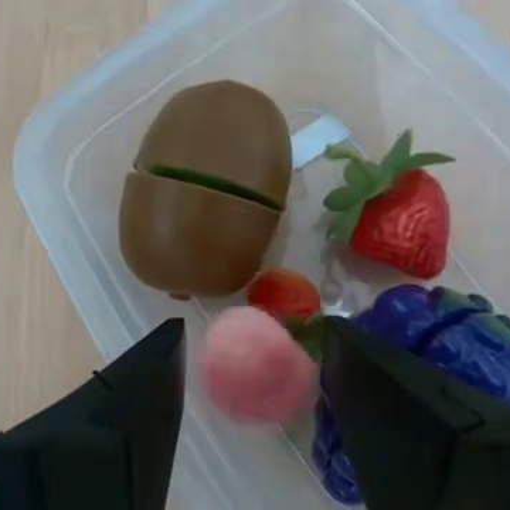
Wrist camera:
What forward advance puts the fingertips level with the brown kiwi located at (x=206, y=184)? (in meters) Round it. 0.03 meters along the approach axis.
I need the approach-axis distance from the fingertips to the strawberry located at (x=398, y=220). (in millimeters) Approx. 31 millimeters.
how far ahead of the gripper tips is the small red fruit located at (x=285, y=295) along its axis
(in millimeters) 27 millimeters from the fingertips.
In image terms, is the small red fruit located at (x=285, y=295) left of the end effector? No.
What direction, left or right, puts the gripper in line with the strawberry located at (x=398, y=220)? Looks like right.
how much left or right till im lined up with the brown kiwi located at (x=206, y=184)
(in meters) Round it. Approximately 0.01 meters left.
